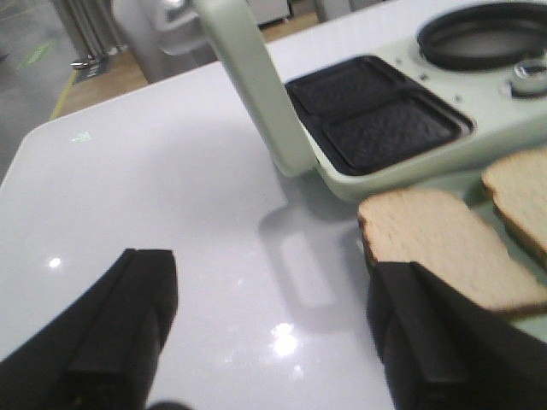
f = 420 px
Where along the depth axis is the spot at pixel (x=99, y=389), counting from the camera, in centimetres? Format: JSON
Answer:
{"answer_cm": 7.1}
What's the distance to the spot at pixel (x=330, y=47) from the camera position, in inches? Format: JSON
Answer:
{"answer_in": 30.0}
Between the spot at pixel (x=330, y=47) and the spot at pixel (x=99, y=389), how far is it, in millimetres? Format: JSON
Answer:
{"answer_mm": 758}
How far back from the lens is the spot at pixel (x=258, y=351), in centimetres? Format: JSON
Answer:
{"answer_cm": 34.0}
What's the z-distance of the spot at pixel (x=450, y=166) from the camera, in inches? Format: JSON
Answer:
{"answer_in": 15.6}
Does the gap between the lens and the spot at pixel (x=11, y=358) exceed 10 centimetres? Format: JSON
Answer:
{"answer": false}
